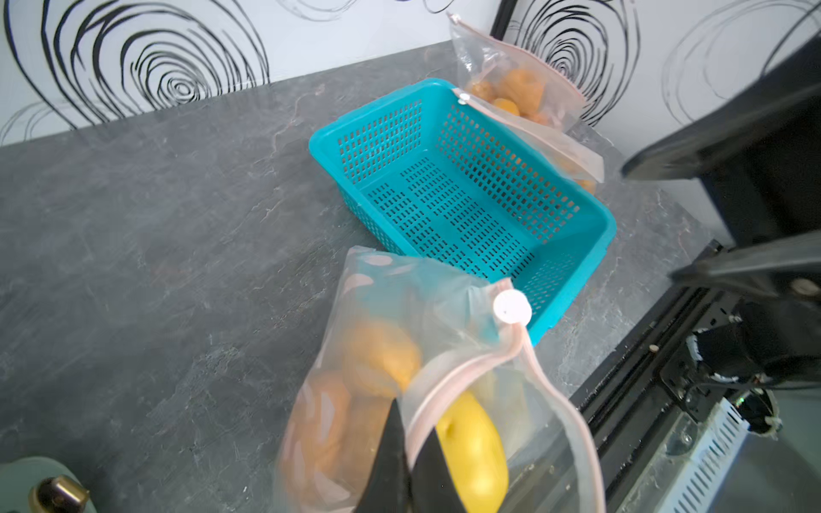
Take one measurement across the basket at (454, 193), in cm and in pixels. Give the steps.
Real span ≈ 35.9 cm
Edges: (349, 112), (579, 291)
Apparent span = sqrt((579 - 349)^2 + (291 - 112)^2) = 291 px
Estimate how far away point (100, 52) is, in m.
0.406
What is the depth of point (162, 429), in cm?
29.1
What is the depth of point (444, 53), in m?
0.701
